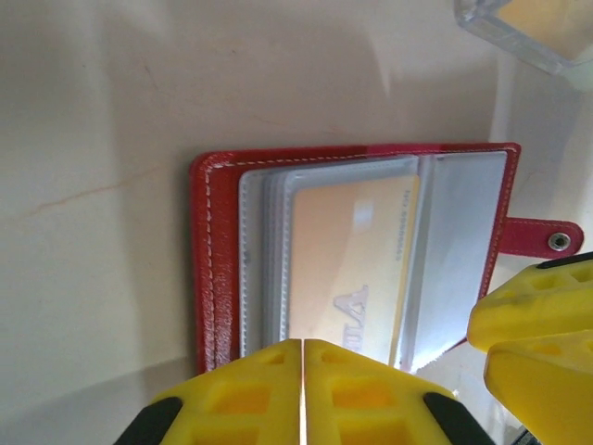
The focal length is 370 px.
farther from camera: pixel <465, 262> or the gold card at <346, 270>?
Pixel <465, 262> sits farther back.

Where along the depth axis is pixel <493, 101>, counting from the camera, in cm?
Roughly 16.2 cm.

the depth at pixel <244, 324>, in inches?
About 3.8 in.

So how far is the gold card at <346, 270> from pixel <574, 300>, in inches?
Looks like 2.9 in.

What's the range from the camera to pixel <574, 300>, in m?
Close to 0.116 m.

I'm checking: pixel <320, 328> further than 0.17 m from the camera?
no

